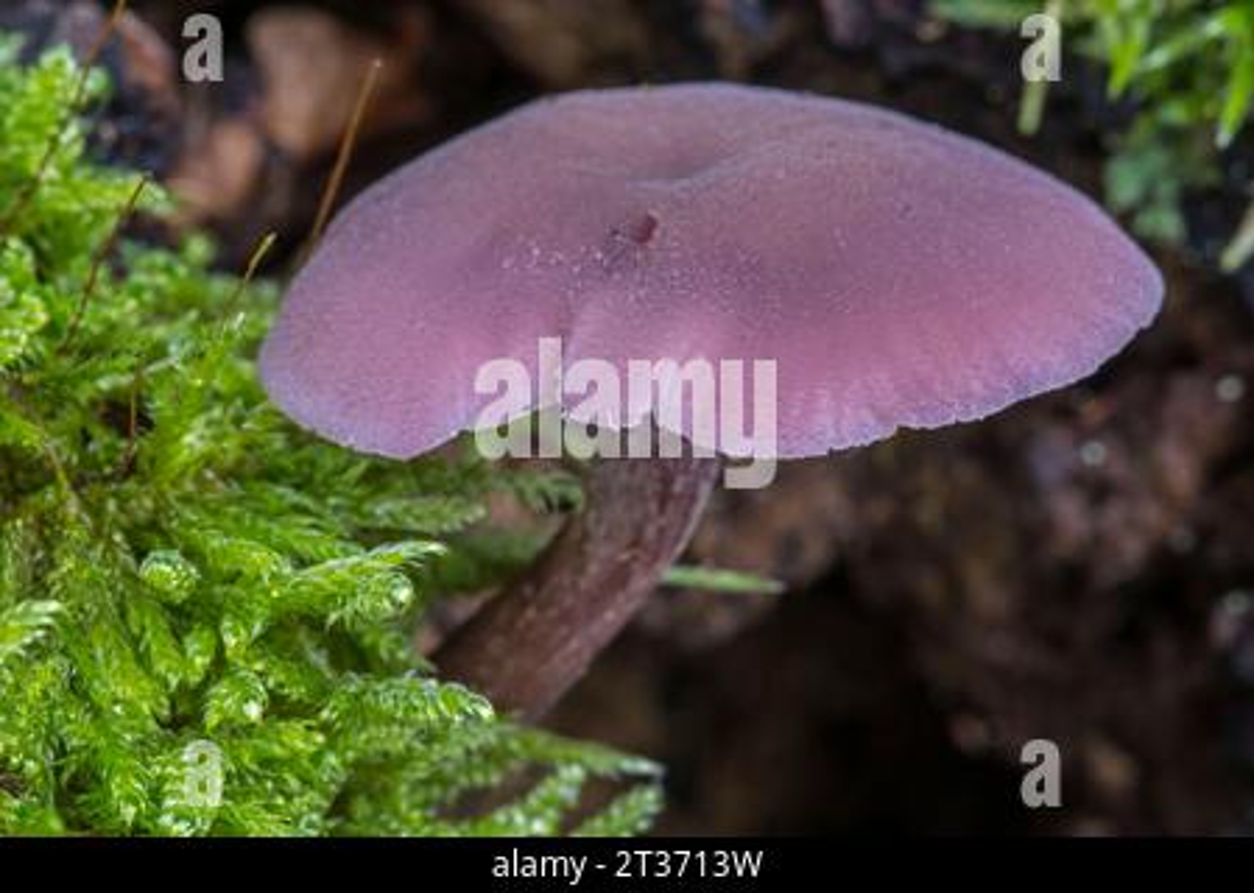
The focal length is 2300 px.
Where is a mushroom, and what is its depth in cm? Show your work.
Position in the image: (688, 277)
Edges: (269, 386), (1115, 227)
Size in the image = sqrt((1115 - 269)**2 + (386 - 227)**2) = 861 px
Actual size ~ 3.6 cm
Distance from the camera = focal length * actual size / size in the image = 2300 * 3.6 / 861 = 9.6 cm
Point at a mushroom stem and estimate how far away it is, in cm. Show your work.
Position in the image: (582, 584)
Edges: (481, 690), (699, 459)
Size in the image = sqrt((699 - 481)**2 + (690 - 459)**2) = 318 px
Actual size ~ 1.5 cm
Distance from the camera = focal length * actual size / size in the image = 2300 * 1.5 / 318 = 10.8 cm
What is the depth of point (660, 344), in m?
0.090
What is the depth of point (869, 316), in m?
0.091
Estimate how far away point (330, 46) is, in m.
0.141
